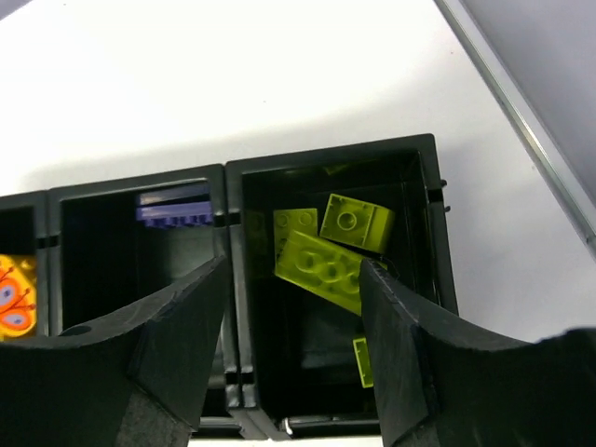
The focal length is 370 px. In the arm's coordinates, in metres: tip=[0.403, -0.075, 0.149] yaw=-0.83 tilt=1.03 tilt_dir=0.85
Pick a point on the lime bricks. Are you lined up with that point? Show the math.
Lime bricks: at (321, 268)
Where the gripper would land if lowered vertically: (323, 269)
Offset right in the picture ≈ -0.001 m
Offset up in the picture ≈ 0.001 m
Picture right, in the arm's axes = (cos(yaw), sin(yaw)) = (cos(-0.83), sin(-0.83)) = (0.675, -0.738)
Picture up, in the arm's axes = (-sin(yaw), cos(yaw)) = (0.738, 0.675)
Move = offset right · picture right + offset up · picture up = -0.001 · (0.675, -0.738) + 0.001 · (0.738, 0.675) = (0.000, 0.001) m
New position = tip + move = (0.403, -0.075) + (0.000, 0.001) = (0.403, -0.074) m
Length of the move = √(0.000² + 0.001²) = 0.001 m
Lined up (within 0.02 m)? 0.001 < 0.02, so yes
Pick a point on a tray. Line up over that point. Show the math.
Tray: at (331, 153)
Where the gripper would land if lowered vertically: (323, 269)
Offset right in the picture ≈ 0.010 m
Offset up in the picture ≈ 0.064 m
Picture right, in the arm's axes = (cos(yaw), sin(yaw)) = (cos(-0.83), sin(-0.83)) = (0.675, -0.738)
Picture up, in the arm's axes = (-sin(yaw), cos(yaw)) = (0.738, 0.675)
Move = offset right · picture right + offset up · picture up = 0.010 · (0.675, -0.738) + 0.064 · (0.738, 0.675) = (0.054, 0.036) m
New position = tip + move = (0.403, -0.075) + (0.054, 0.036) = (0.457, -0.039) m
Length of the move = √(0.054² + 0.036²) = 0.065 m
Lined up to begin with (within 0.02 m)? 0.065 ≥ 0.02, so no
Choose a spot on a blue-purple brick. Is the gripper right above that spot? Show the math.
Blue-purple brick: at (173, 207)
Where the gripper would land if lowered vertically: (323, 269)
Offset right in the picture ≈ -0.108 m
Offset up in the picture ≈ 0.045 m
Picture right, in the arm's axes = (cos(yaw), sin(yaw)) = (cos(-0.83), sin(-0.83)) = (0.675, -0.738)
Picture up, in the arm's axes = (-sin(yaw), cos(yaw)) = (0.738, 0.675)
Move = offset right · picture right + offset up · picture up = -0.108 · (0.675, -0.738) + 0.045 · (0.738, 0.675) = (-0.040, 0.110) m
New position = tip + move = (0.403, -0.075) + (-0.040, 0.110) = (0.363, 0.035) m
Length of the move = √((-0.040)² + 0.110²) = 0.117 m
Lined up (within 0.02 m)? 0.117 ≥ 0.02, so no
